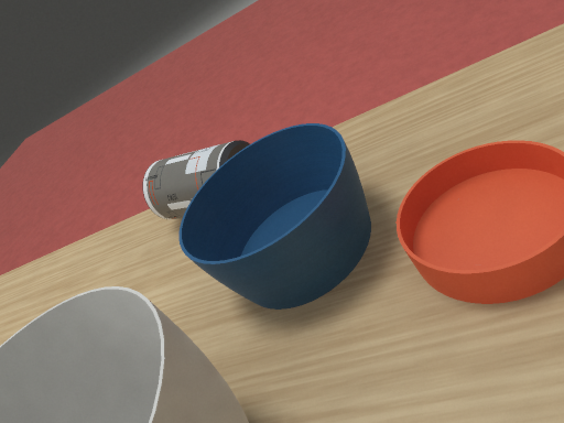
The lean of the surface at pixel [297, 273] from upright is 10 degrees.
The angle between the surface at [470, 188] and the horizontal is 0 degrees.
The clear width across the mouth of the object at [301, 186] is 5.4in.
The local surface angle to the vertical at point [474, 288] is 2 degrees.
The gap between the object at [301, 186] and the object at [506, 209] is 1.1in.
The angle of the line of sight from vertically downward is 58 degrees.
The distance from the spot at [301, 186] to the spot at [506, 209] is 7.1in.
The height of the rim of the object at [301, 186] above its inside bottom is 2.5in.
